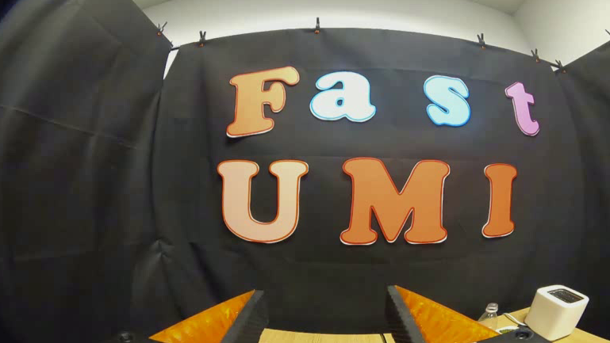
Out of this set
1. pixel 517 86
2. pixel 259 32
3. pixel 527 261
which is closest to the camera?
pixel 527 261

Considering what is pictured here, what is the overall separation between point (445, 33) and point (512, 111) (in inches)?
22.55

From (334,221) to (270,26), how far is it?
1.11m

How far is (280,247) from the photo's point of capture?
32.06 inches

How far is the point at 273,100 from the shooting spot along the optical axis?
3.120 ft

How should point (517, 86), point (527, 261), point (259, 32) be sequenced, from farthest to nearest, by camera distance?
point (259, 32)
point (517, 86)
point (527, 261)

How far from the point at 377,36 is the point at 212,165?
0.96 m

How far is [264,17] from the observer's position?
111.4cm

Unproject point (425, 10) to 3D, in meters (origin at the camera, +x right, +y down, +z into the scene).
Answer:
(0.652, -1.033, 1.022)

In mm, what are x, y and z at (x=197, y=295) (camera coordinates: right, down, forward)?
(-425, 540, 816)

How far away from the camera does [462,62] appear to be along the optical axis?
88.6cm

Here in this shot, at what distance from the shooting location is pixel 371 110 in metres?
0.88

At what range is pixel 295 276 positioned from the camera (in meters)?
0.79

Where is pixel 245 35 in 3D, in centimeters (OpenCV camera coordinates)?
(-31.1, -78.5, 109.1)

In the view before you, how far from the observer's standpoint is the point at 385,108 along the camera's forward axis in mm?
875

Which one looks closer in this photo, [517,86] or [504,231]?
[504,231]

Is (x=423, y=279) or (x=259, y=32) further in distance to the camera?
(x=259, y=32)

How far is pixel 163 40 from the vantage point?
3.238ft

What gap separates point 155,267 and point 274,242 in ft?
1.47

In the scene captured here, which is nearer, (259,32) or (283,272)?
(283,272)

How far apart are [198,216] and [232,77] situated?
2.239 ft

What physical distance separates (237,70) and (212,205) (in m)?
0.67

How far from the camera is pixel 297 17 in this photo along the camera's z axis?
1089mm
